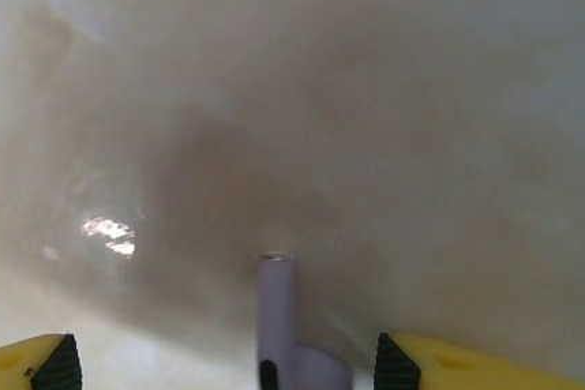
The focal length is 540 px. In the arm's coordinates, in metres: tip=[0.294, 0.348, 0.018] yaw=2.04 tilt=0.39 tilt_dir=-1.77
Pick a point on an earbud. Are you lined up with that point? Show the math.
Earbud: at (304, 385)
Where the gripper would land: (240, 339)
Error right in the picture ~ 0.012 m
Error up in the picture ~ -0.005 m
Picture right, in the arm's axes = (cos(yaw), sin(yaw)) = (cos(2.04), sin(2.04)) = (-0.452, 0.892)
Picture up, in the arm's axes = (-sin(yaw), cos(yaw)) = (-0.892, -0.452)
Move = error right * picture right + error up * picture up = 0.012 * (-0.452, 0.892) + (-0.005) * (-0.892, -0.452) = (-0.001, 0.013) m
Goal = tip + move = (0.294, 0.348) + (-0.001, 0.013) = (0.293, 0.361) m
Distance to move = sqrt((-0.001)**2 + 0.013**2) = 0.013 m
Lined up (within 0.02 m)? 0.013 < 0.02, so yes
